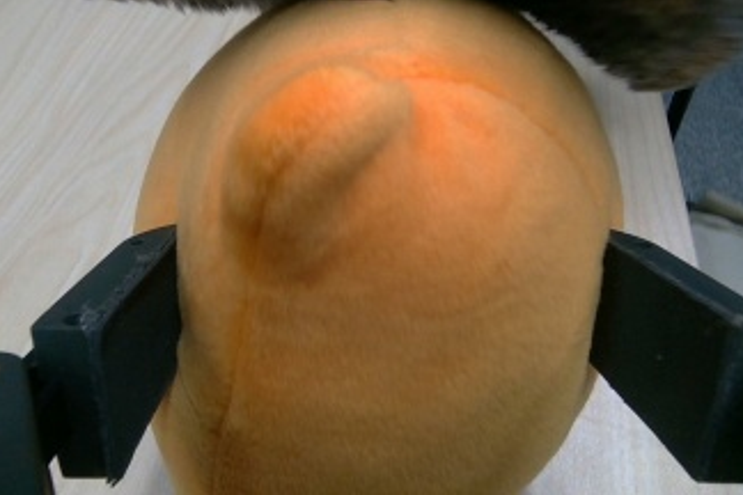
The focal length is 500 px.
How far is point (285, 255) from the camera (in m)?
0.07
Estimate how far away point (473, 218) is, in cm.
6.6
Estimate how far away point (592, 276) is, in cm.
8.1
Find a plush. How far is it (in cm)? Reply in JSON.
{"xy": [390, 266], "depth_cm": 6.6}
